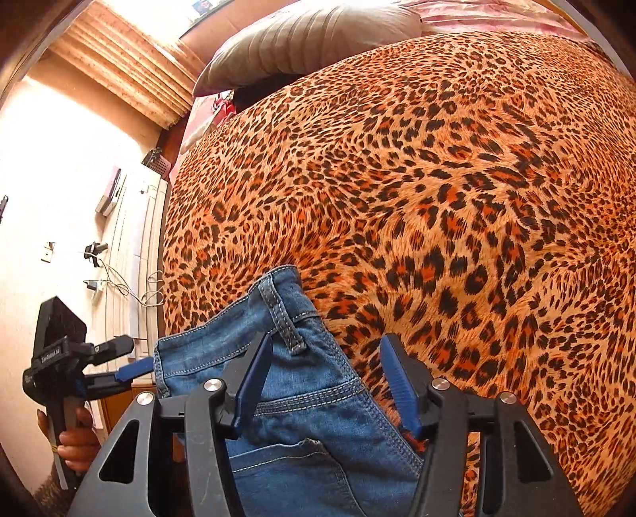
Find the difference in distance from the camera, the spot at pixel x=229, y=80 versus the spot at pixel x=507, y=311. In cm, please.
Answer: 23.2 centimetres
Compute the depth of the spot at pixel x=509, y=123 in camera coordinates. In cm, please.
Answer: 13.9 centimetres
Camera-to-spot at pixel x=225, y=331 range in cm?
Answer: 19.1 centimetres
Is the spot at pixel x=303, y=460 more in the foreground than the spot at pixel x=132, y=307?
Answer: yes
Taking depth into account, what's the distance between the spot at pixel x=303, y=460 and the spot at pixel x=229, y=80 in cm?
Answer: 60.4 centimetres
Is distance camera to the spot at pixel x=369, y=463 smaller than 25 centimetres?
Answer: yes
